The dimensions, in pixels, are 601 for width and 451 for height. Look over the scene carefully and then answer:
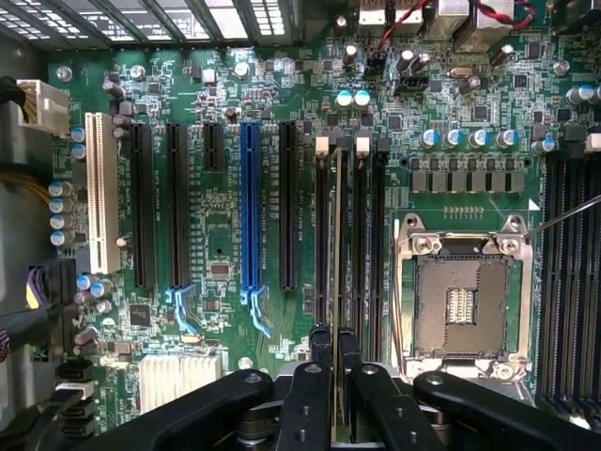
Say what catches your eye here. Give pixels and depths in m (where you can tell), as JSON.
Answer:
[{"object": "ram", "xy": [338, 235]}, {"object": "motherboard", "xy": [216, 206], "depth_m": 0.208}, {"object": "CPU socket", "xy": [461, 300], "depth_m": 0.204}]

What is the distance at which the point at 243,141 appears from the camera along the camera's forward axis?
0.20 meters

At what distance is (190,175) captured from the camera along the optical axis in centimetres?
20.7

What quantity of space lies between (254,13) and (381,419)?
16.7 cm

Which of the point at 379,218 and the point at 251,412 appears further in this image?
the point at 379,218

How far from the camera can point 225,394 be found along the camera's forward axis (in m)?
0.09

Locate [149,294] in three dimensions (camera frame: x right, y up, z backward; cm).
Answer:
(-8.7, -3.8, -21.3)

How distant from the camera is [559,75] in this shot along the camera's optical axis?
0.640 feet

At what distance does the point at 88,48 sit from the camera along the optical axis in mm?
203

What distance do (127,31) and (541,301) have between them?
263mm

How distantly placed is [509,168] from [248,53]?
0.15m

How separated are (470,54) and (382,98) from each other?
5.2cm

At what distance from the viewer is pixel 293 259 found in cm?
20.4

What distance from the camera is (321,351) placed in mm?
127

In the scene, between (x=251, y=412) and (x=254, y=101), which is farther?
(x=254, y=101)

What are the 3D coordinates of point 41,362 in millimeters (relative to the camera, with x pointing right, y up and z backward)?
(-148, -76, -209)

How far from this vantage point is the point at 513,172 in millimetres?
195

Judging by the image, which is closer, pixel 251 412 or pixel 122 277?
pixel 251 412
